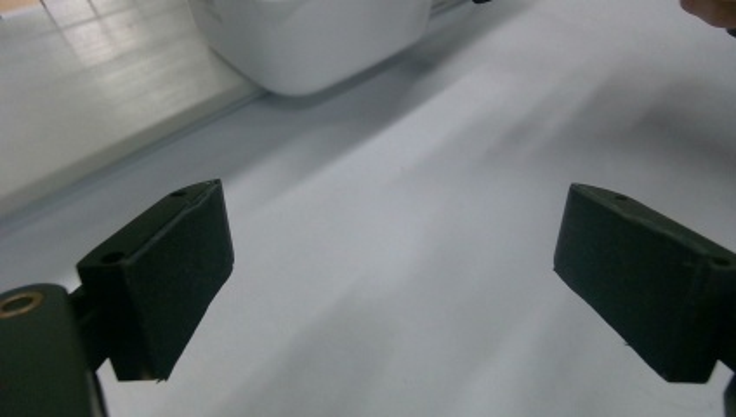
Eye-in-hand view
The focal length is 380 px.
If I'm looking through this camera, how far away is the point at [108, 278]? Estimated at 2.2 inches.
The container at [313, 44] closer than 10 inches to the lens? Yes.
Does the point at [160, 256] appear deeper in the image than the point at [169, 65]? No.
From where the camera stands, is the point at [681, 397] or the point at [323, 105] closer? The point at [681, 397], I think.
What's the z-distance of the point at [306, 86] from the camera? Somewhere near 7.6 inches.
